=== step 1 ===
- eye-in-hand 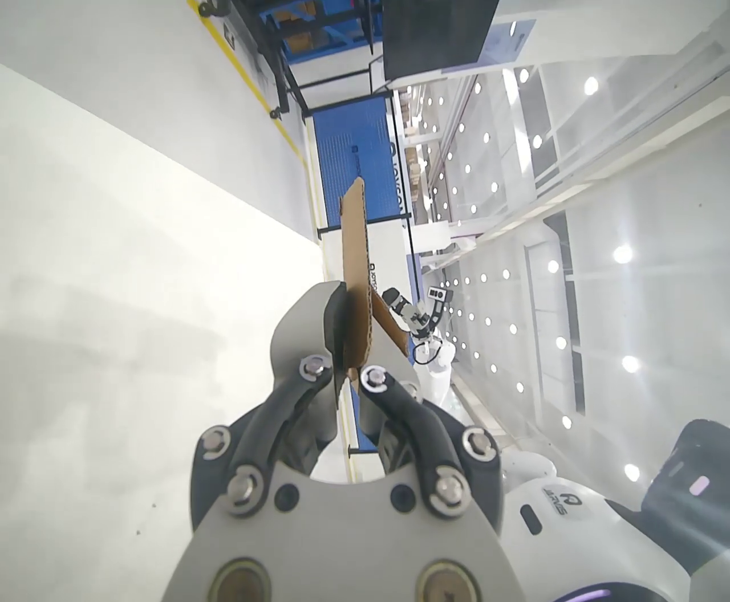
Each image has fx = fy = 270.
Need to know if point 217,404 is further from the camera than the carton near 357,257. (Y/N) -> Y
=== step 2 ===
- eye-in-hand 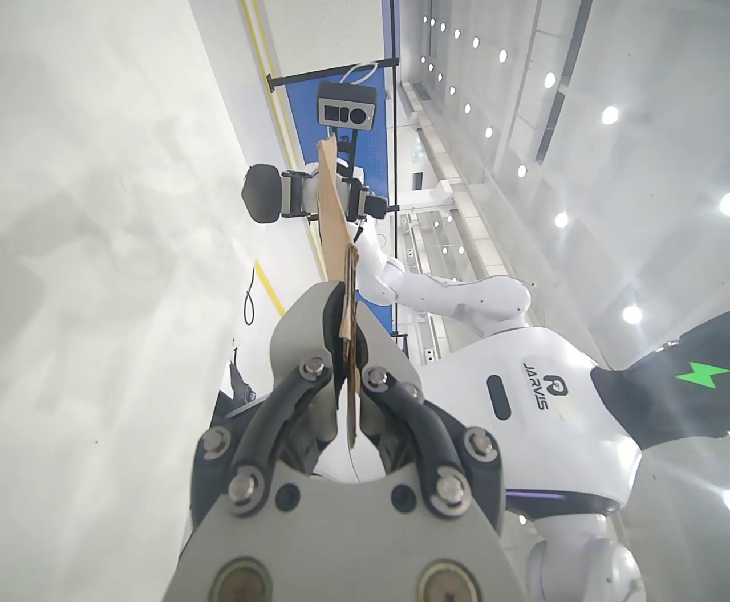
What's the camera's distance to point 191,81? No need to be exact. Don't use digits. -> forty-one centimetres
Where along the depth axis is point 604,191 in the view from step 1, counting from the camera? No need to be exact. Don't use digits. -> three hundred thirty-five centimetres
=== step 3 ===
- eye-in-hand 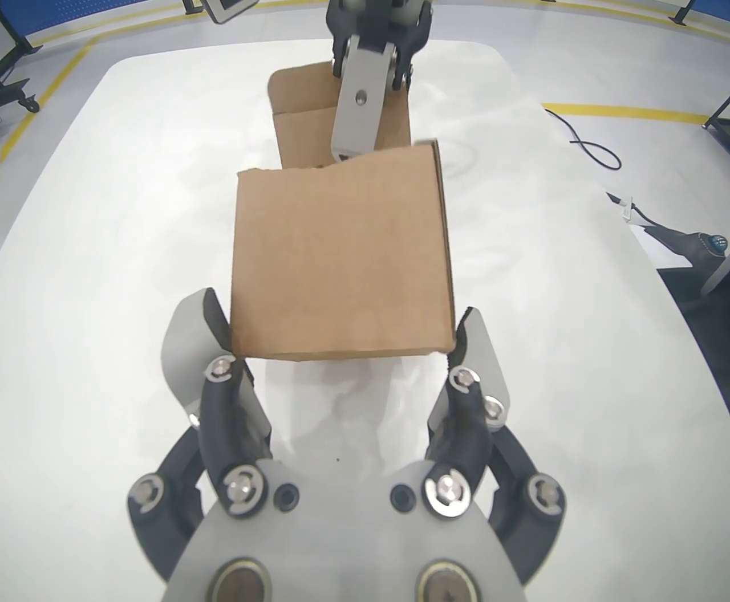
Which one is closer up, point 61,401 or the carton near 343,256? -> the carton near 343,256
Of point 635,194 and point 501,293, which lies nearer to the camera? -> point 501,293
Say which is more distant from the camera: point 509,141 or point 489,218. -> point 509,141
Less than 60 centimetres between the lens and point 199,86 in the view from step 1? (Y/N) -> N
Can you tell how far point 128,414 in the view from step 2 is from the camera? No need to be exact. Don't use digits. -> twenty-seven centimetres
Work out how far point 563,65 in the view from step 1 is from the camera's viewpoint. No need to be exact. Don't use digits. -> three hundred twenty-three centimetres
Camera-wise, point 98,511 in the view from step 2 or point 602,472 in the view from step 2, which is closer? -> point 98,511 in the view from step 2
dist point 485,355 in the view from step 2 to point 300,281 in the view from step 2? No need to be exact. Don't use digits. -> two hundred seventy-four centimetres
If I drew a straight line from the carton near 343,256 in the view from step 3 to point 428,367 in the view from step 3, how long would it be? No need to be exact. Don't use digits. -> eleven centimetres
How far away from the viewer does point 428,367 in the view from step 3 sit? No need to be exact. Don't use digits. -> eighteen centimetres
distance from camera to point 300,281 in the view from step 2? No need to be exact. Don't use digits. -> three hundred seven centimetres
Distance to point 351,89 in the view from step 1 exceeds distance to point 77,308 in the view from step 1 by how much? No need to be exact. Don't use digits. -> three hundred four centimetres
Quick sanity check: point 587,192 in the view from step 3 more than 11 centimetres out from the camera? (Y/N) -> Y
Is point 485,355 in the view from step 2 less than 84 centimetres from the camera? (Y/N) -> Y
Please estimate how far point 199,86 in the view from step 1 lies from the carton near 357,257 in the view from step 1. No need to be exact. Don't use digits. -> one hundred eighty-six centimetres
